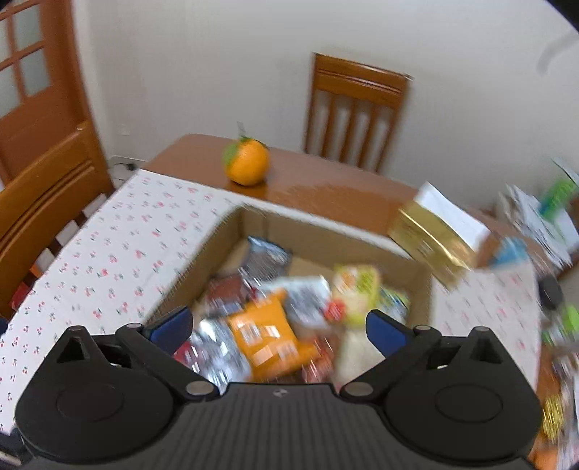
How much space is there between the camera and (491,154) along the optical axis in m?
0.853

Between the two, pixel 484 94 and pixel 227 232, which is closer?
pixel 227 232

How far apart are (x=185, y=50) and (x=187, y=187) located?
1.051 metres

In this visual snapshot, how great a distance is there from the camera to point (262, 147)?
43.6 centimetres

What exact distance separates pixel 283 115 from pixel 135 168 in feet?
4.111

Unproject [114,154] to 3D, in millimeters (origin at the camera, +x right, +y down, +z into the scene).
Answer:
(-1311, -742, 1745)

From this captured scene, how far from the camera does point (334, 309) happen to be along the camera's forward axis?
0.279m

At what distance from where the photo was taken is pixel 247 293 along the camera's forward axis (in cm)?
27.9

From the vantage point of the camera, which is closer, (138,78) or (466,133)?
(466,133)

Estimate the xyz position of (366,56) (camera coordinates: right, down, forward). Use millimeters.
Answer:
(331, -739, 808)

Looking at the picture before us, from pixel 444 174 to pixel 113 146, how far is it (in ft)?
7.154

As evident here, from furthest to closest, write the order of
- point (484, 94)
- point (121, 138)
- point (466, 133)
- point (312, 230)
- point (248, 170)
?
point (121, 138) > point (466, 133) > point (484, 94) > point (248, 170) > point (312, 230)

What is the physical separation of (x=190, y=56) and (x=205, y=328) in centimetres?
131.0

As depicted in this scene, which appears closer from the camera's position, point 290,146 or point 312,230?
point 312,230

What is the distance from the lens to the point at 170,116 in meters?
1.331

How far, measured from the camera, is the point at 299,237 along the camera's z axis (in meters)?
0.331

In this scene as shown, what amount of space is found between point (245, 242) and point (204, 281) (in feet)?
0.280

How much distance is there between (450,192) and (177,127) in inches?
59.44

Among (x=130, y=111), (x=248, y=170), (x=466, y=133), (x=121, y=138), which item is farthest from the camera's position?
(x=121, y=138)

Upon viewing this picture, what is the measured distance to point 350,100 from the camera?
0.930 metres

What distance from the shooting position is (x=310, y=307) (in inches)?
11.50

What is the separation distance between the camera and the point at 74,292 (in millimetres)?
300

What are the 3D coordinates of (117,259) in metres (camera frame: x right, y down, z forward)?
(-0.238, 0.017, 0.344)
